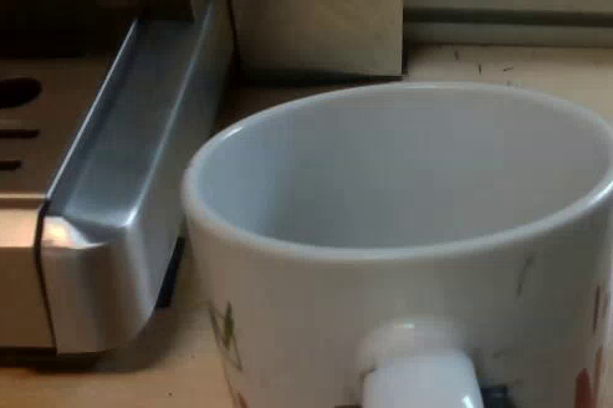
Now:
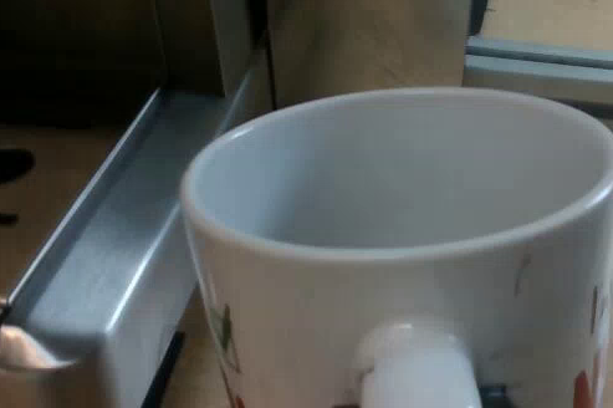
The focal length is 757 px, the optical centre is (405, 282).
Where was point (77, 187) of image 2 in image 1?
[81, 104]
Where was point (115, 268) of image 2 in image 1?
[127, 168]
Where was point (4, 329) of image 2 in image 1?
[48, 218]
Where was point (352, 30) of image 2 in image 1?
out of view
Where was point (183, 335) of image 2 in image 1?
[183, 240]
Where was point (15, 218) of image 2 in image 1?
[36, 132]
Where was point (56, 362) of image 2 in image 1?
[92, 244]
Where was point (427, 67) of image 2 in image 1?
out of view
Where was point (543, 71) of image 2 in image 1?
out of view
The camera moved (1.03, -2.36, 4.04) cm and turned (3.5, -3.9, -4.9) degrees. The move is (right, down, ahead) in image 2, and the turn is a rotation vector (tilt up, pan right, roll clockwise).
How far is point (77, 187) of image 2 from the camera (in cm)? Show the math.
Match in image 1: (81, 104)
Lens distortion: small
Corrected for the turn = (81, 104) rotated by (-3.5, 3.9, 4.9) degrees = (158, 132)
Disparity in x = 158 − 77 = 81 px
Pixels from centre = 158 − 405 = -247 px
Depth = (focal length × move right − pixels from centre × move ahead) / disparity = (757 × 1.03 − (-247) × 4.04) / 81 = (779.71 − (-997.88)) / 81 = 1777.59 / 81 = 21.9 cm
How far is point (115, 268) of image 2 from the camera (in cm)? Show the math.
Match in image 1: (127, 168)
Lens distortion: small
Corrected for the turn = (127, 168) rotated by (-3.5, 3.9, 4.9) degrees = (194, 196)
Disparity in x = 194 − 115 = 79 px
Pixels from centre = 194 − 405 = -211 px
Depth = (focal length × move right − pixels from centre × move ahead) / disparity = (757 × 1.03 − (-211) × 4.04) / 79 = (779.71 − (-852.44)) / 79 = 1632.15 / 79 = 20.7 cm
